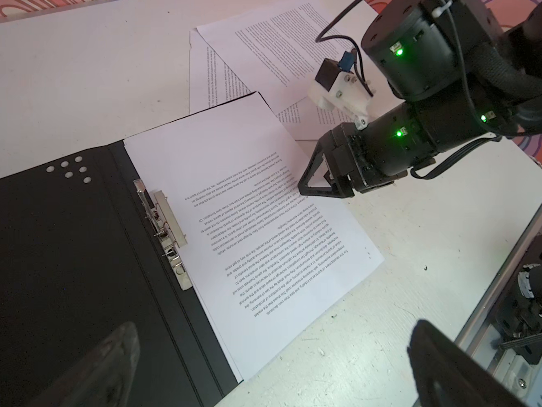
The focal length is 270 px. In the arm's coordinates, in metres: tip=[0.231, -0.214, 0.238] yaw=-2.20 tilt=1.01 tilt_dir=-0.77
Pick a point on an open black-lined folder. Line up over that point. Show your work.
Open black-lined folder: pixel (4, 282)
Going straight down, the gripper lands at: (220, 353)
Offset right in the picture ≈ -0.215 m
Offset up in the picture ≈ 0.056 m
Picture right, in the arm's axes = (cos(yaw), sin(yaw)) = (cos(-2.20), sin(-2.20)) = (-0.589, -0.808)
Picture up, in the arm's axes = (-sin(yaw), cos(yaw)) = (0.808, -0.589)
Move = offset right * picture right + offset up * picture up = -0.215 * (-0.589, -0.808) + 0.056 * (0.808, -0.589) = (0.172, 0.141) m
New position = tip + move = (0.231, -0.214) + (0.172, 0.141) = (0.403, -0.073) m
Length of the move = sqrt(0.172^2 + 0.141^2) = 0.222 m
Already lined up (within 0.02 m)? 0.222 >= 0.02, so no
